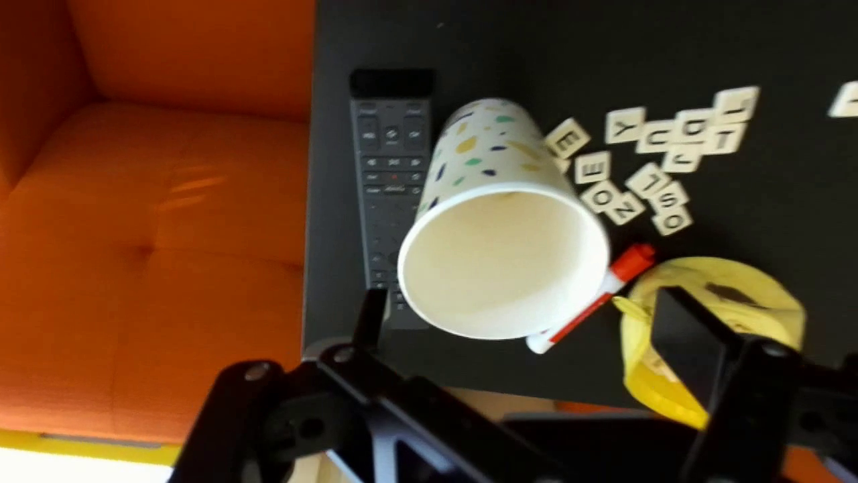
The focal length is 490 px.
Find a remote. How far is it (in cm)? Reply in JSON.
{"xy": [391, 119], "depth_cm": 26.8}
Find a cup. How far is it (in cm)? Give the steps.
Position in the image: (501, 267)
Edges: (476, 338), (543, 143)
Span in the image = sqrt((543 - 476)^2 + (338 - 143)^2) = 206 px
Physical span: about 9.9 cm
Depth = focal length * physical span / span in the image = 490 * 9.9 / 206 = 23.5 cm
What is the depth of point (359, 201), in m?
0.297
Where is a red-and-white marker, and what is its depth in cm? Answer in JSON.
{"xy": [635, 260], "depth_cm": 33.8}
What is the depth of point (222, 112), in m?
0.759
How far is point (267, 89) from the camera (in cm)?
73.2
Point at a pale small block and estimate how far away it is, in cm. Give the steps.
Position in the image: (734, 102)
Edges: (733, 88), (737, 122)
Span in the image = sqrt((737 - 733)^2 + (122 - 88)^2) = 34 px
Physical span: about 2.0 cm
Depth = focal length * physical span / span in the image = 490 * 2.0 / 34 = 28.8 cm
